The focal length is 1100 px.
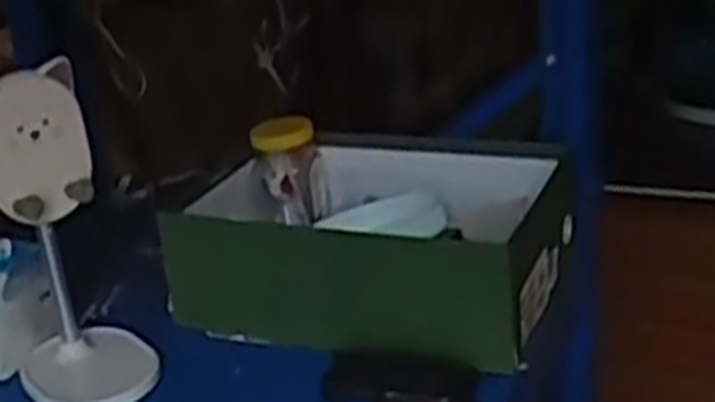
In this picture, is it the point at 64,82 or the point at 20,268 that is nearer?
the point at 64,82

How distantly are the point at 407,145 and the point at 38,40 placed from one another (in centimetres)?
58.3

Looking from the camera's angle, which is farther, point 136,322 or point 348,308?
point 136,322

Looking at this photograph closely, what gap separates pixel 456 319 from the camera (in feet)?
2.58

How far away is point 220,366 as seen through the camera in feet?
2.88

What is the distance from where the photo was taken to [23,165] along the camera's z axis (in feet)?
2.65

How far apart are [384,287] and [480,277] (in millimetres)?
69

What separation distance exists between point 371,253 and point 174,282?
23.2 cm

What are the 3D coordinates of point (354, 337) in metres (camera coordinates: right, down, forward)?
(-0.002, 0.104, 0.836)

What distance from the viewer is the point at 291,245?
32.19 inches

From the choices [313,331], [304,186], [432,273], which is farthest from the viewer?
[304,186]

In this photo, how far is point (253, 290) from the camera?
34.50 inches

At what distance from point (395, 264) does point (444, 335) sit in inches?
2.65

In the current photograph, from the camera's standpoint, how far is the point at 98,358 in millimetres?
889

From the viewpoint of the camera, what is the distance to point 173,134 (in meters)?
1.56

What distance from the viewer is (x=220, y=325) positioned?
0.92 m

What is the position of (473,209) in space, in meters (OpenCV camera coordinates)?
(0.113, 0.008, 1.079)

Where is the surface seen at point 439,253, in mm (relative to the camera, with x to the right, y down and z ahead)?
(57, 37, 766)

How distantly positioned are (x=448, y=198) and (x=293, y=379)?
30.0 centimetres

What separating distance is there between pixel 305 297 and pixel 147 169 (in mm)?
701

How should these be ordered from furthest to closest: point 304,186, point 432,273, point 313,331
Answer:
point 304,186
point 313,331
point 432,273

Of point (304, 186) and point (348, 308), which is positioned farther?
point (304, 186)

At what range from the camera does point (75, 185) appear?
2.706ft
